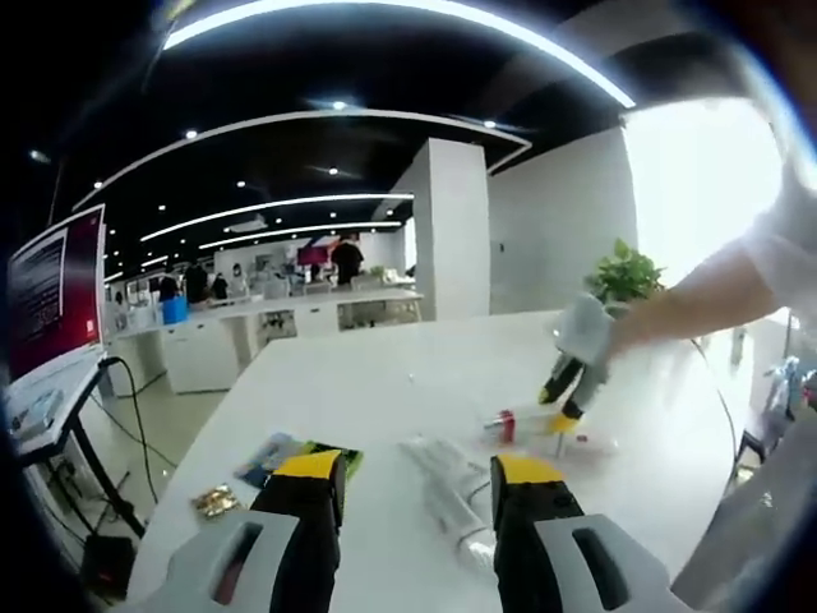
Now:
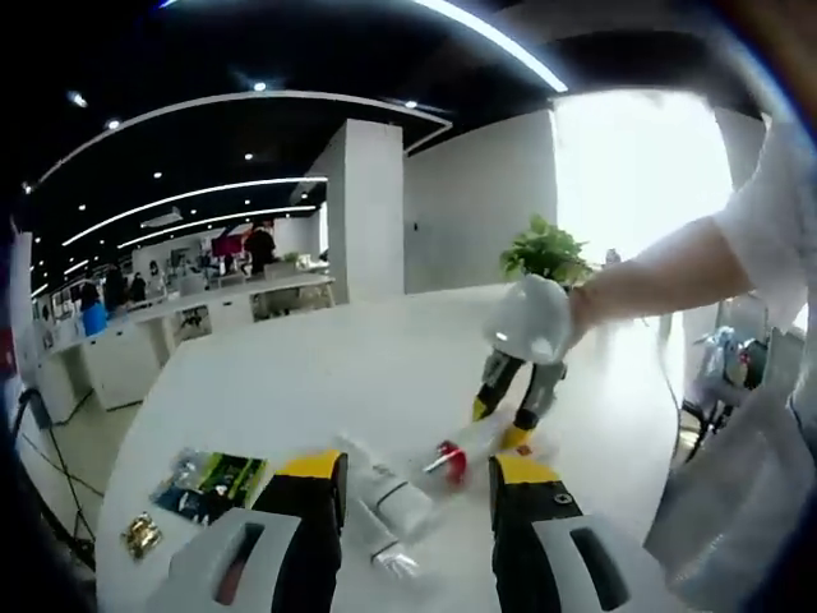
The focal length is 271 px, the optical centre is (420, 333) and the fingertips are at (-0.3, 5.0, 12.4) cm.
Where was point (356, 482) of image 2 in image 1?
[452, 477]
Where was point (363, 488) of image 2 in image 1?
[458, 482]
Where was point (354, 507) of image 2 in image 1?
[448, 499]
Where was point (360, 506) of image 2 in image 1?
[455, 497]
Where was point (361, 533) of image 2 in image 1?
[454, 519]
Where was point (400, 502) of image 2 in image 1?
[487, 496]
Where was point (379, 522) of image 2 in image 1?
[470, 511]
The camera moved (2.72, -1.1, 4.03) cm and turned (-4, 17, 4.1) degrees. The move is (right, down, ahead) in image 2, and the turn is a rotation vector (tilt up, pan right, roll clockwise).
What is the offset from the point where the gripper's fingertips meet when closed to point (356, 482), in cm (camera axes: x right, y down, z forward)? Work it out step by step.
In image 1: (452, 477)
Lens distortion: too large to triangulate
Depth by eye ≈ 23.2 cm
Right of the camera ≈ -6.2 cm
Down from the camera ≈ 14.6 cm
From the fingertips = (right, down, depth) - fingertips = (-6.2, 14.6, 23.2) - (-0.3, 5.0, 12.4) = (-5.9, 9.6, 10.8) cm
If I closed now, would that point be between the fingertips? no
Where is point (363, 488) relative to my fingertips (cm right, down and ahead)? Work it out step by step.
In image 1: (458, 482)
Lens distortion: too large to triangulate
Depth by eye ≈ 22.3 cm
Right of the camera ≈ -5.4 cm
Down from the camera ≈ 14.8 cm
From the fingertips = (right, down, depth) - fingertips = (-5.4, 14.8, 22.3) - (-0.3, 5.0, 12.4) = (-5.1, 9.8, 9.9) cm
If I closed now, would that point be between the fingertips? no
